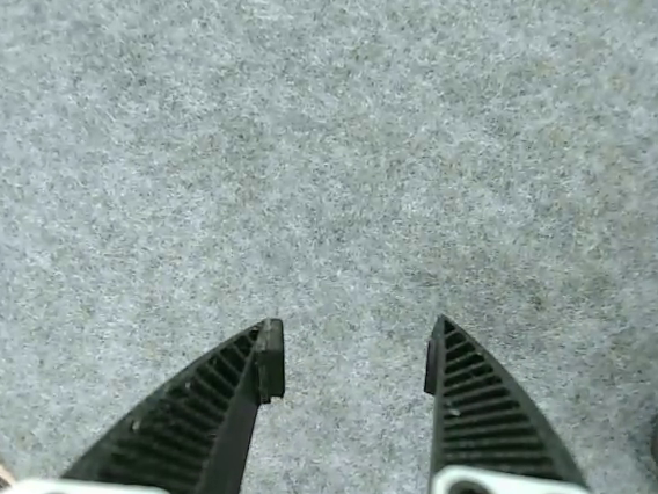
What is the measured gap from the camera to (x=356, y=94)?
0.602ft

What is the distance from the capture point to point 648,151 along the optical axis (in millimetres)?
173

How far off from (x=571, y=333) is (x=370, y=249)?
72 millimetres

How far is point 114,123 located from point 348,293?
0.109 metres

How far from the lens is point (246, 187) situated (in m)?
0.192

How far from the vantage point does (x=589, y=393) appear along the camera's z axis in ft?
0.598

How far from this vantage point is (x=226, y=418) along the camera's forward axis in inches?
3.77

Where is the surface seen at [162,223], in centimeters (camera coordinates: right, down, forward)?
(-6.3, -0.9, 19.7)

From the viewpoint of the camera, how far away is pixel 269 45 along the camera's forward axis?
0.611 ft

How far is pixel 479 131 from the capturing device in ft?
0.589

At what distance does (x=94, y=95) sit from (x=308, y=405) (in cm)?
14.1

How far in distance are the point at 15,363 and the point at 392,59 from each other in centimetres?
18.8

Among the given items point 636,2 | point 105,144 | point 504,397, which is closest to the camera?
point 504,397

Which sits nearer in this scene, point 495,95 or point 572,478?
point 572,478

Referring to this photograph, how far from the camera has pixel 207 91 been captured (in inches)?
7.49

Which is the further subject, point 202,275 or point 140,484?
point 202,275

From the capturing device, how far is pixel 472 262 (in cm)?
18.3

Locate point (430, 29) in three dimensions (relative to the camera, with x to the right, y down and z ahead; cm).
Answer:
(3.4, -7.2, 17.9)

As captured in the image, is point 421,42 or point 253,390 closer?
point 253,390

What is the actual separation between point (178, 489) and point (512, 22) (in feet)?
0.548

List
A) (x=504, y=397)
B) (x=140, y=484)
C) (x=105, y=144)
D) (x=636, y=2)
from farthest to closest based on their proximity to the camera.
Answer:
(x=105, y=144)
(x=636, y=2)
(x=504, y=397)
(x=140, y=484)

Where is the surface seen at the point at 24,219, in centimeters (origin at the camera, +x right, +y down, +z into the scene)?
(-12.0, -1.1, 20.4)

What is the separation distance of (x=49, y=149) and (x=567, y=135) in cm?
18.7
